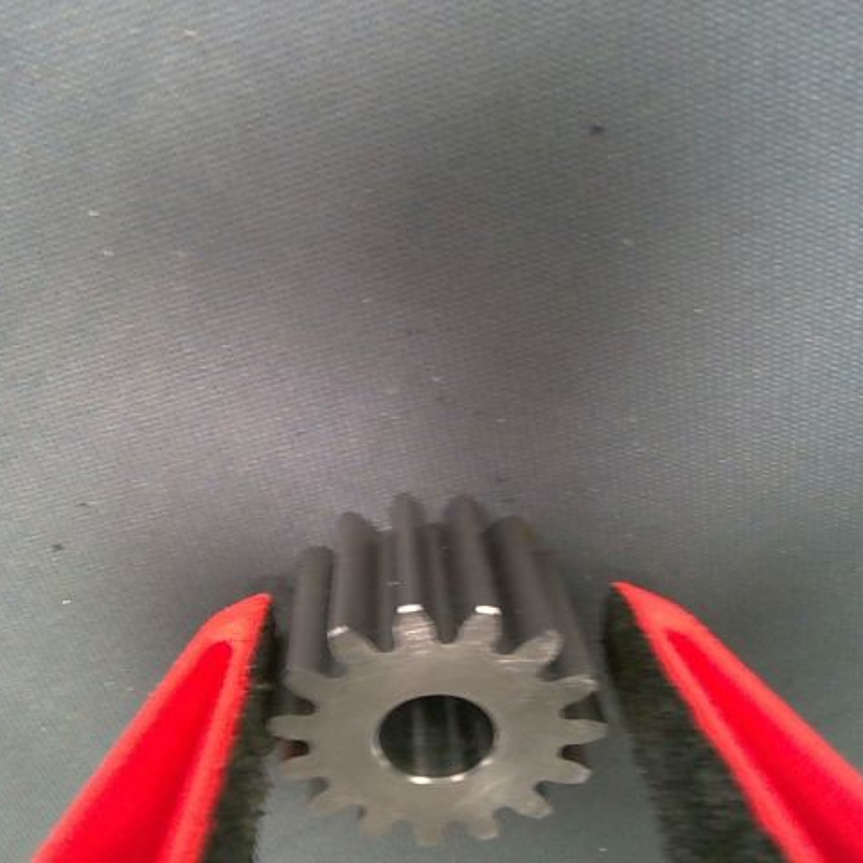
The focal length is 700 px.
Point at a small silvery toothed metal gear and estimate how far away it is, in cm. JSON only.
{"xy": [439, 669], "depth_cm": 7.8}
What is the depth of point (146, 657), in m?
0.110
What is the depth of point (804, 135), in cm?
7.8
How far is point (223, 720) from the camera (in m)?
0.070
